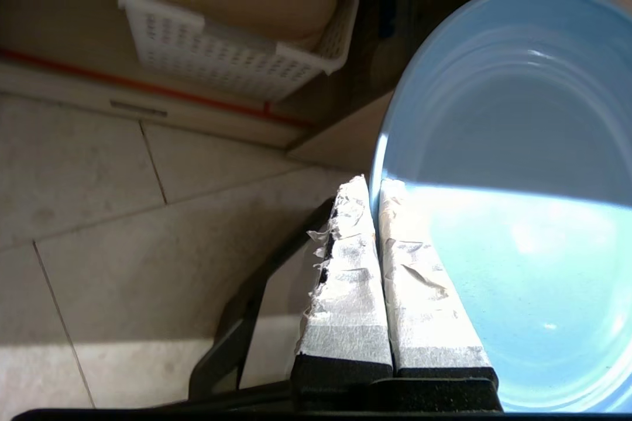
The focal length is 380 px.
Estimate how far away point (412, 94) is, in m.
0.133
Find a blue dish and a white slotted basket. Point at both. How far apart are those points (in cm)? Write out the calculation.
Blue dish: pixel (547, 145), depth ≈ 16.9 cm
White slotted basket: pixel (250, 71), depth ≈ 49.7 cm
Offset across the image ≈ 26.8 cm
Depth offset = 49.7 − 16.9 = 32.8 cm
Distance = √(offset across the image² + depth offset²) = √(26.8² + 32.8²) = 42.4 cm
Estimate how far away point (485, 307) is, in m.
0.156
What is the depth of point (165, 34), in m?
0.419
